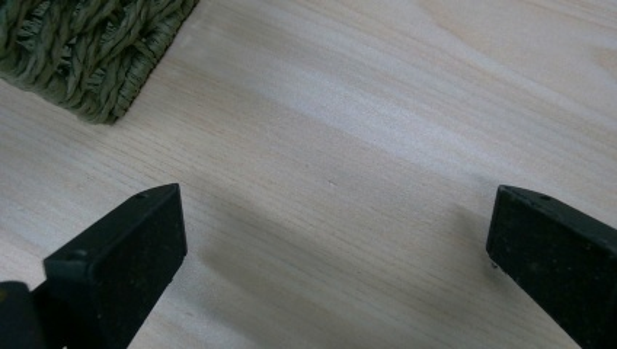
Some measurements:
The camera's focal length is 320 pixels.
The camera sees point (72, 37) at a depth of 0.089 meters.
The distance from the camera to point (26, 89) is 0.090 meters.
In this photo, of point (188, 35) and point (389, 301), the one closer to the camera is point (389, 301).
